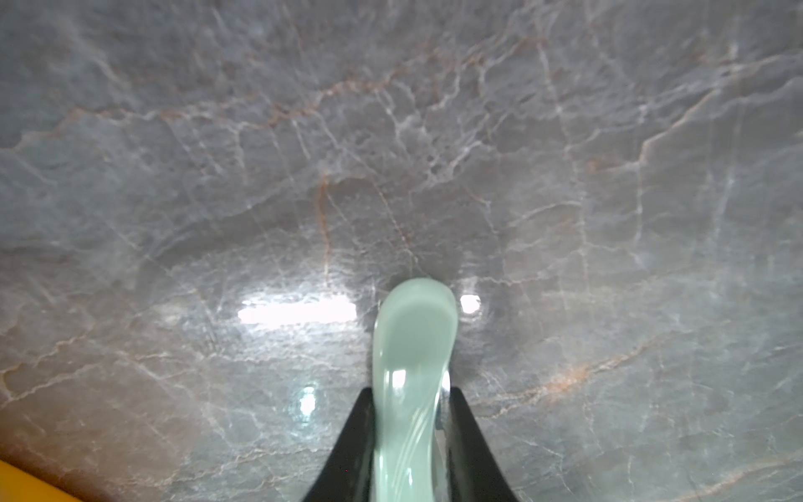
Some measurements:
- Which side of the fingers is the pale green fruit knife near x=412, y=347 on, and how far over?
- Just about 1 mm to the right.
